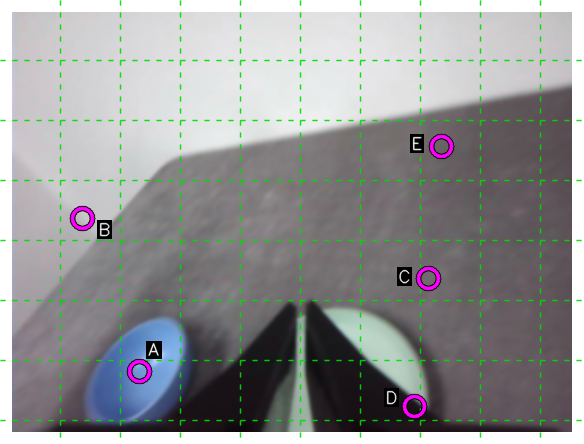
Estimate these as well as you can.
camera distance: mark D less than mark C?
yes
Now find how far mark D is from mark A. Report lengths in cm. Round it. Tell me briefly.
Around 54 centimeters, point to point.
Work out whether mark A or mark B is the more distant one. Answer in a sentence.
It's mark B.
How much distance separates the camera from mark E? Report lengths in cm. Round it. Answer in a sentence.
The camera is 63 centimeters from mark E.
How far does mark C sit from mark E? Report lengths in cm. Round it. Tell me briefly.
Around 26 centimeters.
